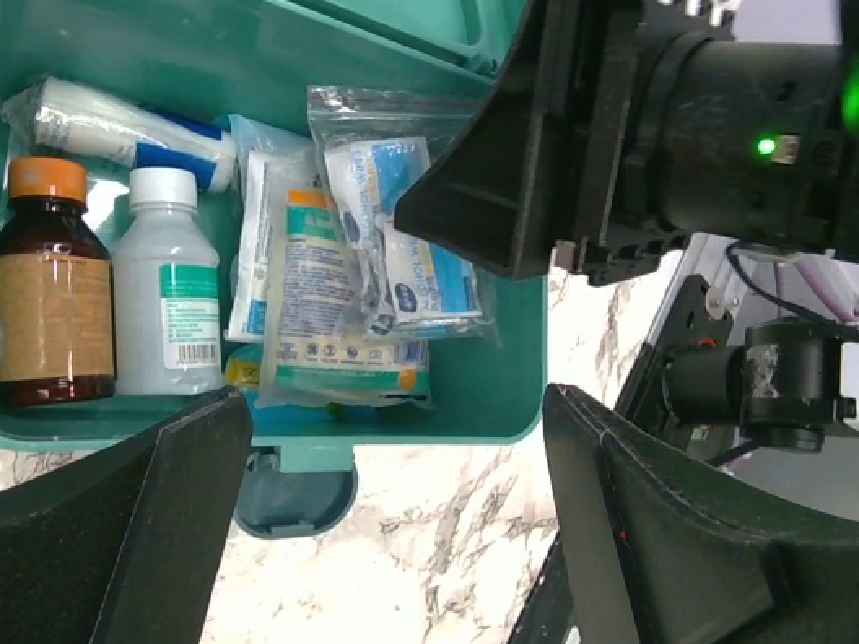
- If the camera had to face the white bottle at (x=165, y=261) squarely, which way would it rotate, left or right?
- left
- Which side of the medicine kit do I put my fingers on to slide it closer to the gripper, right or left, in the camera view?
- left
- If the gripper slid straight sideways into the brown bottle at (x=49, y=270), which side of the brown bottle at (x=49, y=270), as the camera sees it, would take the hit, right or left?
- right
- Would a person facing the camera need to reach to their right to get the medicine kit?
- yes
